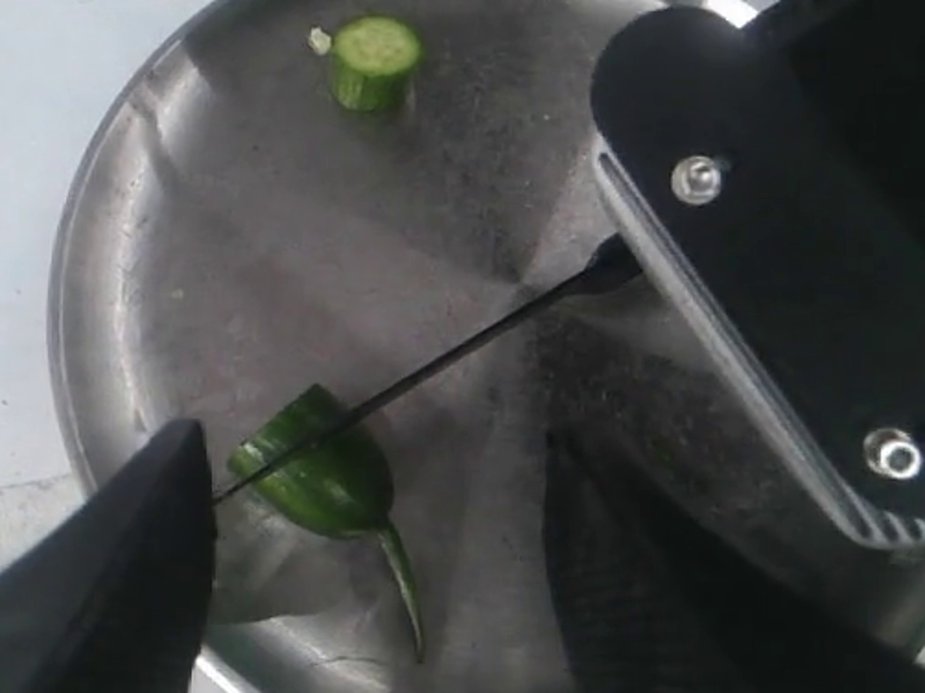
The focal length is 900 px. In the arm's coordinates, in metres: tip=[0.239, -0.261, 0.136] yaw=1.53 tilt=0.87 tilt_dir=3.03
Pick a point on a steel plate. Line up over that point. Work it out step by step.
Steel plate: at (264, 240)
Spot straight below the gripper: (332, 612)
Error right in the picture ≈ -0.023 m
Error up in the picture ≈ 0.101 m
Picture right, in the arm's axes = (cos(yaw), sin(yaw)) = (cos(1.53), sin(1.53)) = (0.041, 0.999)
Picture up, in the arm's axes = (-sin(yaw), cos(yaw)) = (-0.999, 0.041)
Move = error right · picture right + error up · picture up = -0.023 · (0.041, 0.999) + 0.101 · (-0.999, 0.041) = (-0.102, -0.019) m
Goal = tip + move = (0.239, -0.261) + (-0.102, -0.019) = (0.137, -0.280) m
Distance to move = √((-0.102)² + (-0.019)²) = 0.104 m
Already lined up (within 0.02 m)? 0.104 ≥ 0.02, so no
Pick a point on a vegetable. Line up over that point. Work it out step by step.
Vegetable: at (374, 46)
Spot straight below the gripper: (332, 612)
Error right in the picture ≈ 0.008 m
Error up in the picture ≈ 0.163 m
Picture right, in the arm's axes = (cos(yaw), sin(yaw)) = (cos(1.53), sin(1.53)) = (0.041, 0.999)
Picture up, in the arm's axes = (-sin(yaw), cos(yaw)) = (-0.999, 0.041)
Move = error right · picture right + error up · picture up = 0.008 · (0.041, 0.999) + 0.163 · (-0.999, 0.041) = (-0.163, 0.015) m
Goal = tip + move = (0.239, -0.261) + (-0.163, 0.015) = (0.076, -0.246) m
Distance to move = √((-0.163)² + 0.015²) = 0.164 m
Already lined up (within 0.02 m)? 0.164 ≥ 0.02, so no
